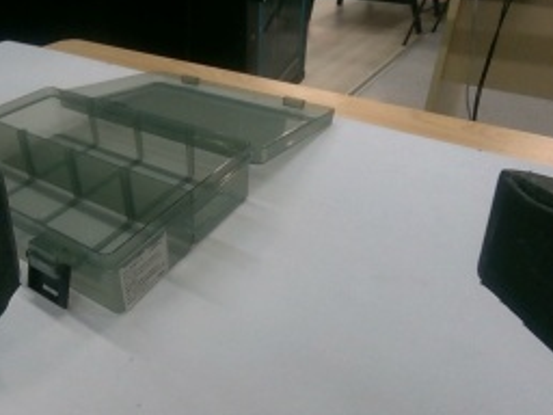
Where along the depth axis is the point at <428, 245>, counting from the camera? Reply in plain English.
It's roughly 286 mm from the lens.

Is the point at <227, 221> less than 700 mm out from the lens?
yes

distance from camera to the box at pixel <81, 182>? Reply in plain English.
Estimated at 297 mm.

What's the distance to the point at <452, 299> from the camera position? Reply in plain English.
Depth: 248 mm.

